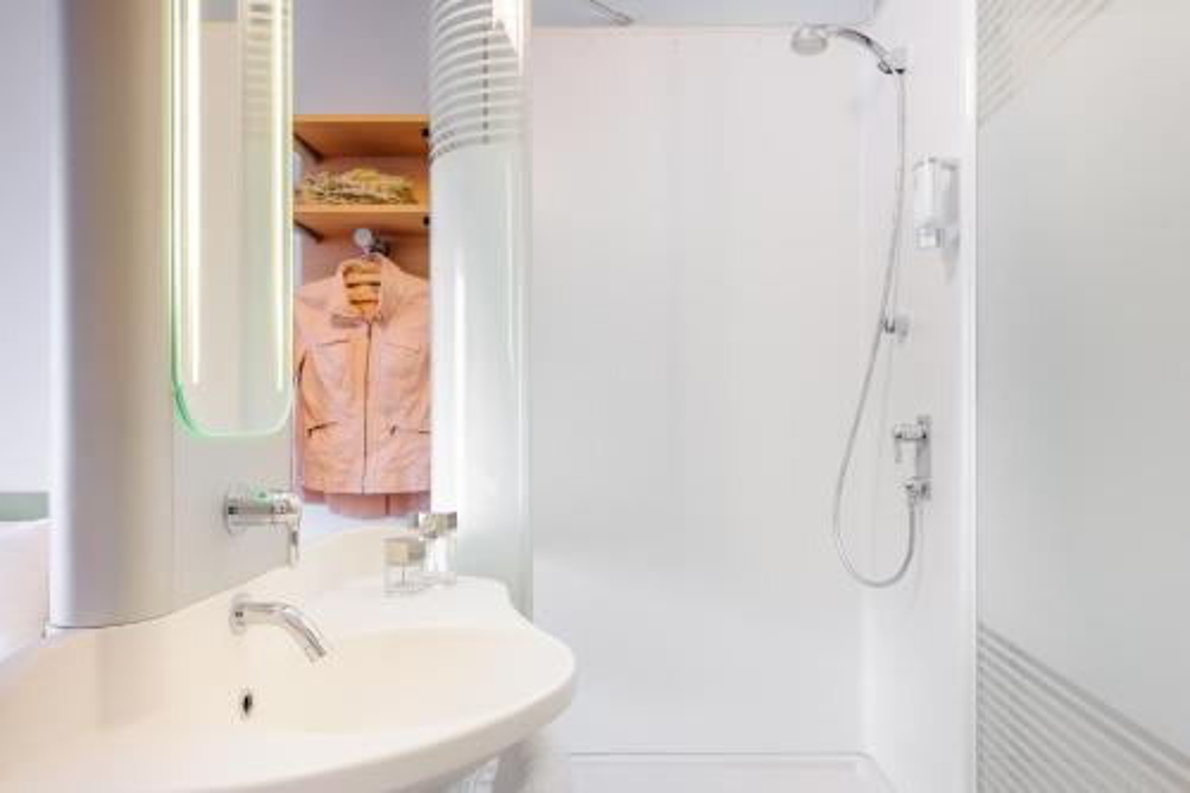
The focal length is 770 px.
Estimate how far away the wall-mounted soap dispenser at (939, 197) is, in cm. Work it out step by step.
Edges: (936, 157), (935, 249)
Real size ≈ 20.4 cm
Size in the image = √((936 − 935)² + (249 − 157)²) = 92 px
Depth = focal length × real size / size in the image = 770 × 20.4 / 92 = 170.7 cm
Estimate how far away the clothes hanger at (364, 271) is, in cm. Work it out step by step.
Edges: (365, 227), (359, 315)
Real size ≈ 21.4 cm
Size in the image = √((365 − 359)² + (315 − 227)²) = 88 px
Depth = focal length × real size / size in the image = 770 × 21.4 / 88 = 187.2 cm
